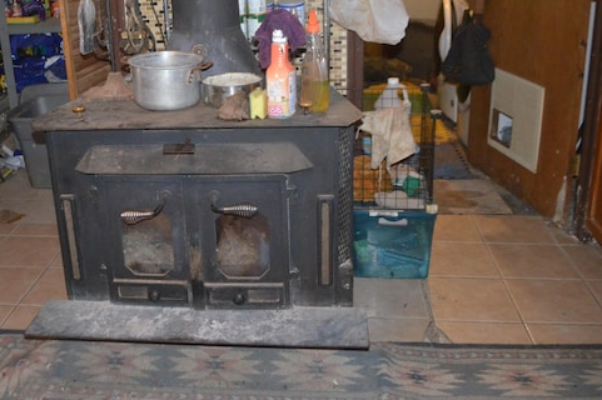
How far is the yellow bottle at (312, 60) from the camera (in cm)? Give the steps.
Opposite edges: (313, 9), (313, 112)
True size ≈ 32.5 cm
Size in pixels = 112 − 9 = 103 px
Focal length ≈ 660 px
Distance from the camera = focal length × true size ÷ size in pixels = 660 × 32.5 ÷ 103 = 208.3 cm
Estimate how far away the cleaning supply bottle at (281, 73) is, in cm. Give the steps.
Opposite edges: (278, 29), (282, 118)
True size ≈ 27.0 cm
Size in pixels = √((282 − 278)² + (118 − 29)²) = 89 px
Distance from the camera = focal length × true size ÷ size in pixels = 660 × 27.0 ÷ 89 = 200.2 cm
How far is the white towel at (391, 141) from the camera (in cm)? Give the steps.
Opposite edges: (378, 109), (391, 167)
True size ≈ 22.2 cm
Size in pixels = √((391 − 378)² + (167 − 109)²) = 59 px
Distance from the camera = focal length × true size ÷ size in pixels = 660 × 22.2 ÷ 59 = 248.3 cm
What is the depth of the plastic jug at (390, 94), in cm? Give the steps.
Opposite edges: (374, 104), (411, 104)
True size ≈ 15.6 cm
Size in pixels = 411 − 374 = 37 px
Distance from the camera = focal length × true size ÷ size in pixels = 660 × 15.6 ÷ 37 = 278.3 cm
